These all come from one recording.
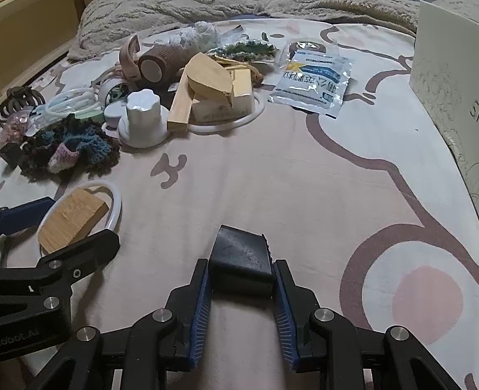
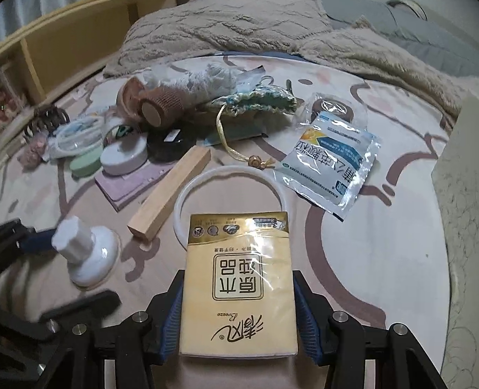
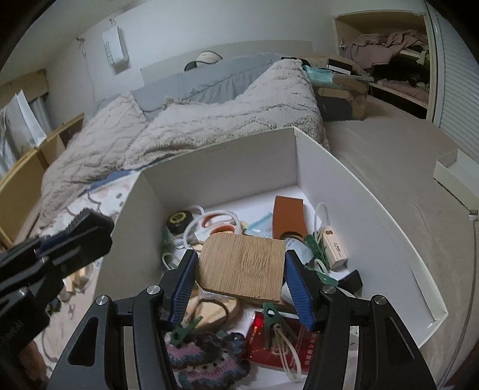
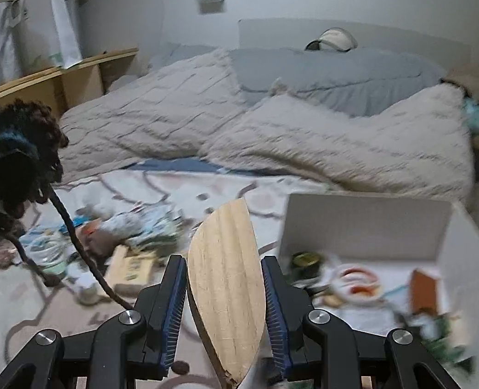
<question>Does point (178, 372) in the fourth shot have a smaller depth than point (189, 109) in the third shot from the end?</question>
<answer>No.</answer>
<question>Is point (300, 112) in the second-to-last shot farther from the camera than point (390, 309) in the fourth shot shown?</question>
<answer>Yes.</answer>
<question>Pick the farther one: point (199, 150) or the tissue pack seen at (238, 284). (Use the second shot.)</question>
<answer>Point (199, 150).</answer>
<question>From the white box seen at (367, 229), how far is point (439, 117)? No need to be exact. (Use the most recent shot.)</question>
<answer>37 cm.</answer>
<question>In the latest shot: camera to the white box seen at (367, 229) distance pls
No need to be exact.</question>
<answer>38 cm.</answer>
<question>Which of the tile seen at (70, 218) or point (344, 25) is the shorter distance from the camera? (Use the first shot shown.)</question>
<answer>The tile seen at (70, 218).</answer>
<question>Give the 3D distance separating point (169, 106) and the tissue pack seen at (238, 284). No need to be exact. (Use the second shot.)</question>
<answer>16 cm.</answer>
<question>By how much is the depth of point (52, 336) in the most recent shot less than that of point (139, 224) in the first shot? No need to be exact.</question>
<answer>9 cm.</answer>
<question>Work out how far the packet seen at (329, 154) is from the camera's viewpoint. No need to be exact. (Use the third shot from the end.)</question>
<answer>16 cm.</answer>
